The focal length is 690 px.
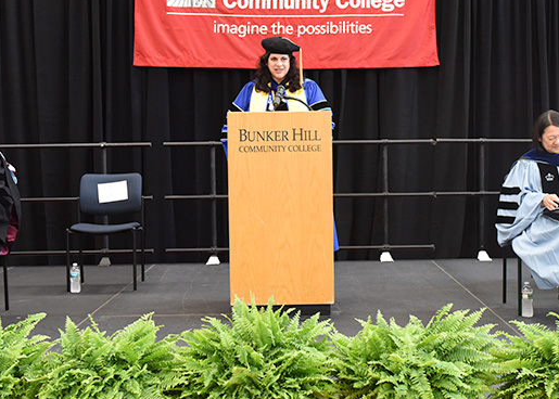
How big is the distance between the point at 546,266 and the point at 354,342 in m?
1.91

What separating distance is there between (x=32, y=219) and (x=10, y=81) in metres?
1.17

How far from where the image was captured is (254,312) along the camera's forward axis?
88.1 inches

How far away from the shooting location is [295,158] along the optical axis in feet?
11.7

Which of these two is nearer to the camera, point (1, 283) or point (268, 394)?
point (268, 394)

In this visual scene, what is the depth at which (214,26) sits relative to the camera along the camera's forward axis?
5.60 m

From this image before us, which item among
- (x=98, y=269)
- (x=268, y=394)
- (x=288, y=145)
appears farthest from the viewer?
(x=98, y=269)

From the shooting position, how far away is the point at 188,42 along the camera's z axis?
561cm

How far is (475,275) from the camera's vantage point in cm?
502

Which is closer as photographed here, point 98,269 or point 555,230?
point 555,230

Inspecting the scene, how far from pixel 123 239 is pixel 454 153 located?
2.91m

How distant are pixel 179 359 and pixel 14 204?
224cm

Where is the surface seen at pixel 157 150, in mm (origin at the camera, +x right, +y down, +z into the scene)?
(-1015, -413, 5767)

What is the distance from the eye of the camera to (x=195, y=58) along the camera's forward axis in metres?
5.64

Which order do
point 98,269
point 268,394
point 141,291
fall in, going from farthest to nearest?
point 98,269
point 141,291
point 268,394

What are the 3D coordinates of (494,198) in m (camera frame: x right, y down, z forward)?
(1.84, -0.01, 5.89)

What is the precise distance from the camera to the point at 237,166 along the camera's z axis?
140 inches

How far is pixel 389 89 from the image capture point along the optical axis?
19.0 feet

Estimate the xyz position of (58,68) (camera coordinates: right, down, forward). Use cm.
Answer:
(-185, -109, 576)

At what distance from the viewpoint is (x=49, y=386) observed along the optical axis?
204cm

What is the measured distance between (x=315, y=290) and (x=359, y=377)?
5.14 feet

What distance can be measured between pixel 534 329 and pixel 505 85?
3999 millimetres
